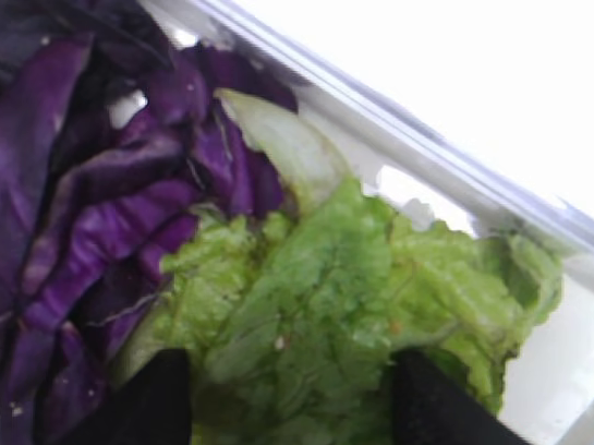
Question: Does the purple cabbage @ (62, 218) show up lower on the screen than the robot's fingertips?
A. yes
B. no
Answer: B

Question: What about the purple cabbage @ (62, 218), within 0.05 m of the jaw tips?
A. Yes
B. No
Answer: B

